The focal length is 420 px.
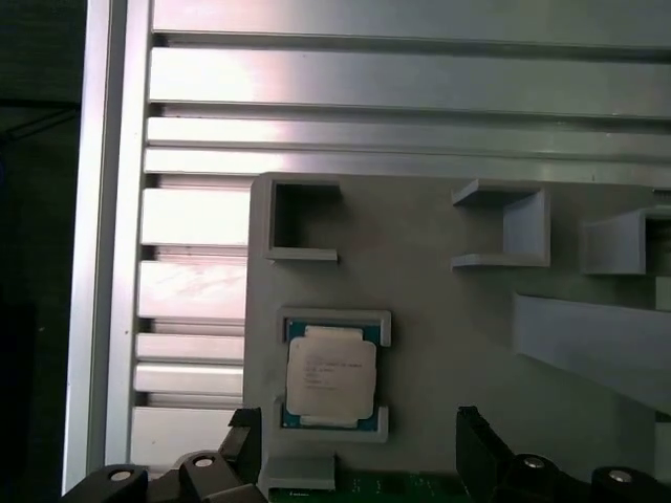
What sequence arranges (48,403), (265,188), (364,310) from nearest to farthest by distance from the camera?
(265,188) → (364,310) → (48,403)

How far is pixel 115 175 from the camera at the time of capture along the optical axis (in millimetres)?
230

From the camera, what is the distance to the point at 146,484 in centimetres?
9.7

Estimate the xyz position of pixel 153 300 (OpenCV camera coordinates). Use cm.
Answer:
(-9.8, 2.4, 22.7)

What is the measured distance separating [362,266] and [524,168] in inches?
4.19

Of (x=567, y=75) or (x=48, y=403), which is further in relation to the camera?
(x=48, y=403)

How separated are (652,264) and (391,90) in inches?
6.30

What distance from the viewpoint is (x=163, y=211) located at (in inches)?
9.01

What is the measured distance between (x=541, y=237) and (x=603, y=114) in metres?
0.104

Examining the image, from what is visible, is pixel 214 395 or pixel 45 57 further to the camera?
pixel 45 57

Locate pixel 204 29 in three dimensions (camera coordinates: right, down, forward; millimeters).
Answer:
(-72, -127, 232)

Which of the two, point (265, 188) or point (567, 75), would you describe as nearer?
point (265, 188)

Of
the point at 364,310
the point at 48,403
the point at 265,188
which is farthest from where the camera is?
the point at 48,403

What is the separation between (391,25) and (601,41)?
0.118 meters

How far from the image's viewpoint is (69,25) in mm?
1110

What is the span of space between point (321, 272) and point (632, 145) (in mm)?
188

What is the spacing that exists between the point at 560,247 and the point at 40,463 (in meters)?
1.316

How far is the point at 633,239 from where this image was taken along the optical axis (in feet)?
0.605

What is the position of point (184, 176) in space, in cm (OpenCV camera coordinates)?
(-8.3, -4.4, 23.2)

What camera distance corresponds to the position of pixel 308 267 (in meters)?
0.220

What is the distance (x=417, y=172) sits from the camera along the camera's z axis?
0.230 metres

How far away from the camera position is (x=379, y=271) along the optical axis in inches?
8.66

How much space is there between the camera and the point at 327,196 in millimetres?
214
